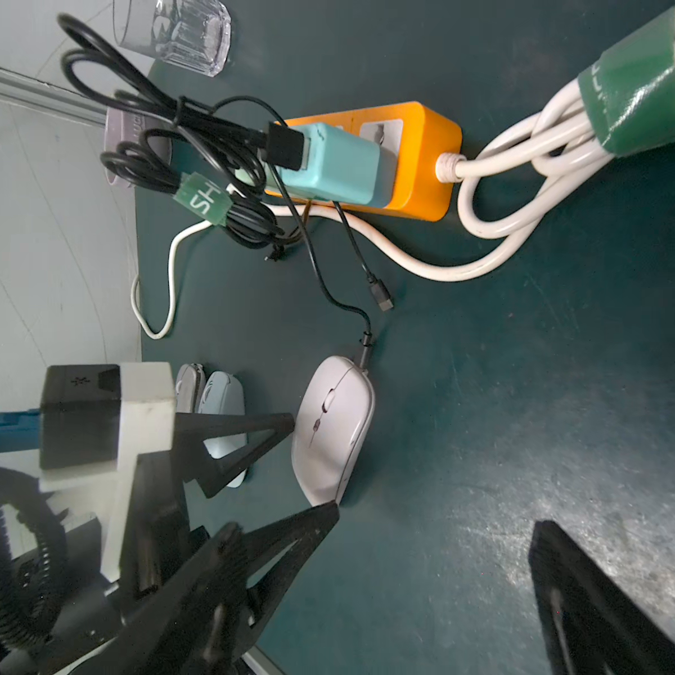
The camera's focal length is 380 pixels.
<question>What's the sideways correction so the jaws line up with the mouse near column 334, row 415? (Unit: cm)</question>
<answer>Left by 3.3 cm.</answer>
<question>how far do I still have to push forward to be even with the mouse near column 334, row 415
(Unit: cm)</question>
<answer>Around 14.2 cm.</answer>
